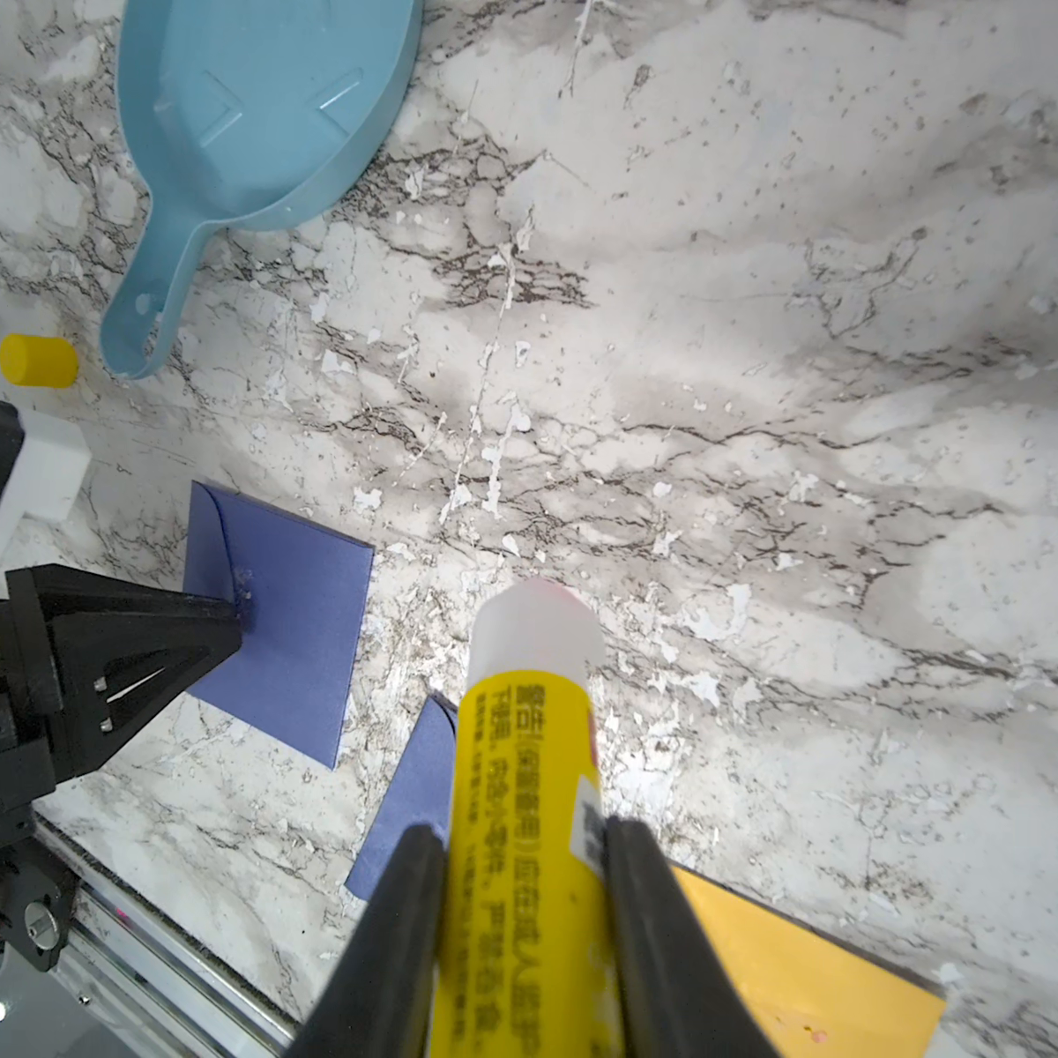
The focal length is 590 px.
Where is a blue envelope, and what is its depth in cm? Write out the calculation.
Pixel: (290, 570)
Edges: (246, 721), (285, 511)
Size in pixels = √((285 - 246)² + (721 - 511)²) = 214 px
Physical size ≈ 10.9 cm
Distance = focal length · physical size / size in pixels = 590 · 10.9 / 214 = 30.1 cm
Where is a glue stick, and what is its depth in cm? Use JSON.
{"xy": [525, 967], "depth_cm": 6.3}
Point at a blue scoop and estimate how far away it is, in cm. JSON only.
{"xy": [261, 90], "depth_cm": 26.8}
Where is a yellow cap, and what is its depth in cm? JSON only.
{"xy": [38, 361], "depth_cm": 31.3}
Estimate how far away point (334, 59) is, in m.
0.254
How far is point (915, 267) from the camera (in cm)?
19.2
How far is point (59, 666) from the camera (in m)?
0.230
